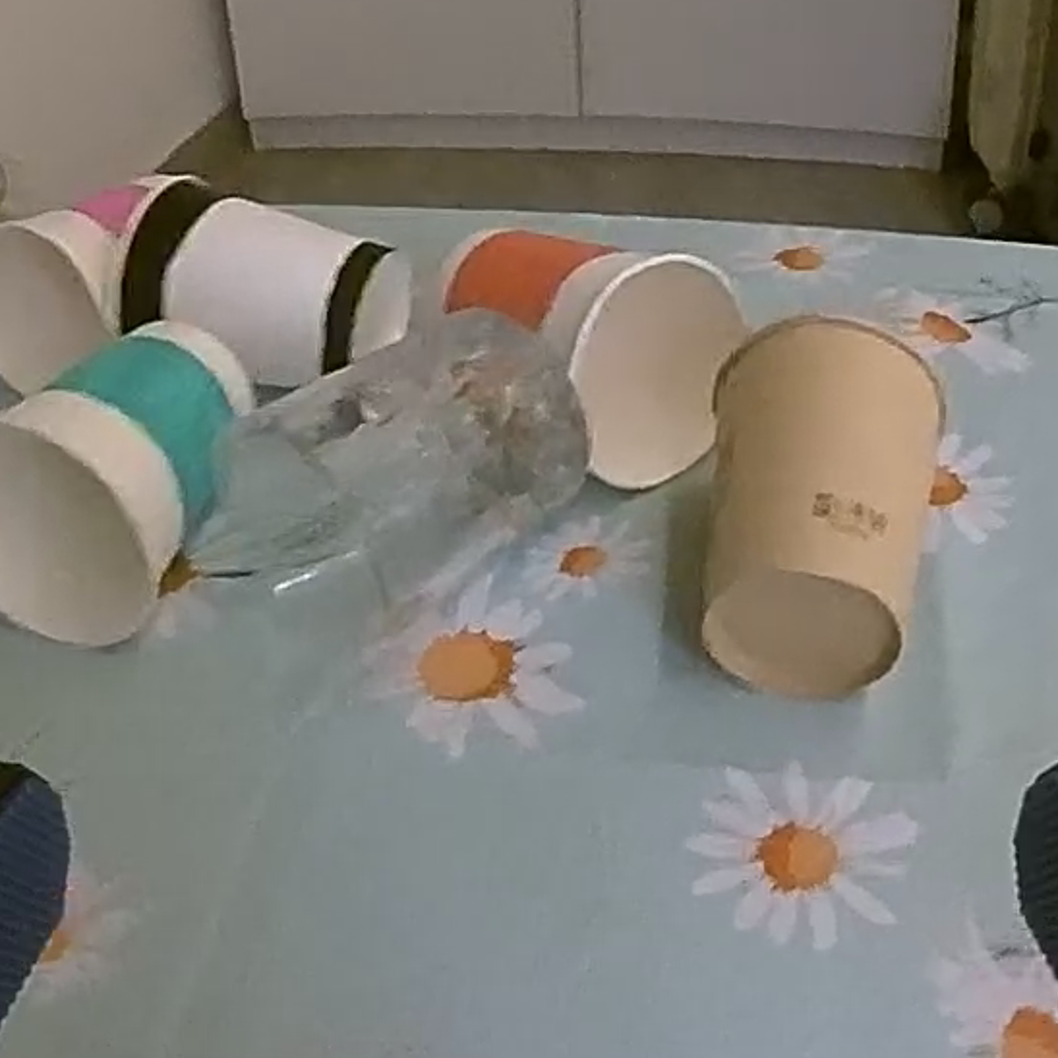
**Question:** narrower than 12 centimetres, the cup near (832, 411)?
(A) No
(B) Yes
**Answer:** (B) Yes

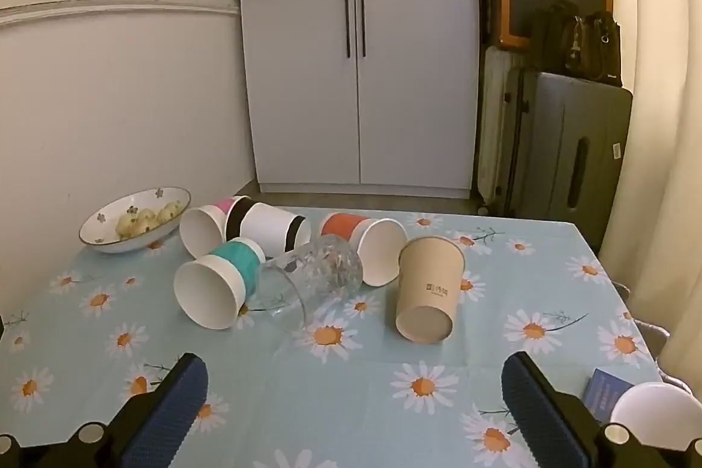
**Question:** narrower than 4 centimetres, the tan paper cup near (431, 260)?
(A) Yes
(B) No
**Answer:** (B) No

